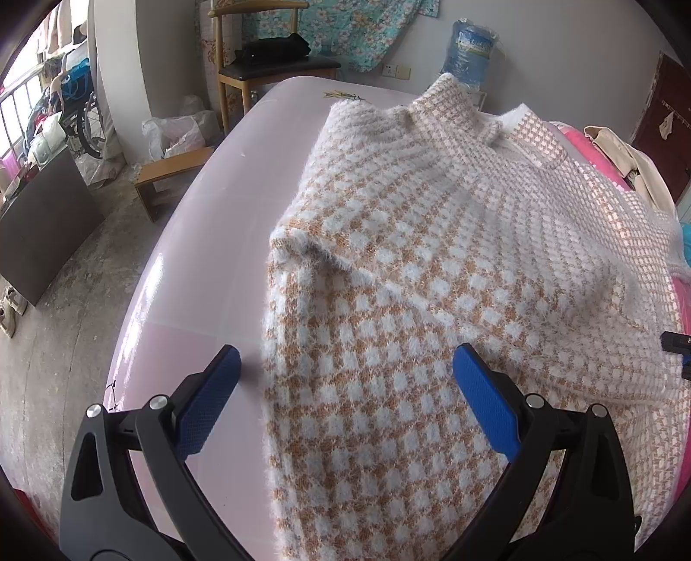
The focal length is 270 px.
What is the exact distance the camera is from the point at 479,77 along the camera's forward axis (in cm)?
104.1

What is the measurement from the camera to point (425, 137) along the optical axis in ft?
0.78

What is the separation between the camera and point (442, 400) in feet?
0.34

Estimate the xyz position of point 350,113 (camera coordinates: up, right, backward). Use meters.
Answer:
(0.153, 0.002, -0.218)

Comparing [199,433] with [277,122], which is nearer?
[199,433]

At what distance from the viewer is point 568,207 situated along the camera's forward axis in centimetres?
22.0

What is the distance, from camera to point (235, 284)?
5.22 inches

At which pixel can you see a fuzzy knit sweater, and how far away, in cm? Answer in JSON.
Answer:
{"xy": [432, 268], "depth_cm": 11.7}

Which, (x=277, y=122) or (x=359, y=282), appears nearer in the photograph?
(x=359, y=282)

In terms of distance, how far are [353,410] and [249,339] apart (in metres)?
0.06

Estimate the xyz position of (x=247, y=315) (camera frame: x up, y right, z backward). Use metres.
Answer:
(-0.020, -0.049, -0.124)

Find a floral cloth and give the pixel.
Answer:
(345, 30)

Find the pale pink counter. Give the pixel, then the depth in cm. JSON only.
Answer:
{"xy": [207, 241], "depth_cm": 14.7}

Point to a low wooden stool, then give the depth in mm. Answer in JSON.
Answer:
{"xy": [172, 172], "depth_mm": 661}

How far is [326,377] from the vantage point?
0.338ft

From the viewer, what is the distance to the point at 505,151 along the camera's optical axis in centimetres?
27.6

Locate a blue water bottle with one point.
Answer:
[470,56]

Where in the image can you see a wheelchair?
(82, 112)

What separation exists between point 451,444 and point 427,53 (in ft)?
5.74

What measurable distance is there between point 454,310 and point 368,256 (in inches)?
1.80

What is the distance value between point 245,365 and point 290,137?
0.21 m

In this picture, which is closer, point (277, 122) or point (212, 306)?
point (212, 306)

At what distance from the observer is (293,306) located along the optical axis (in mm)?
115
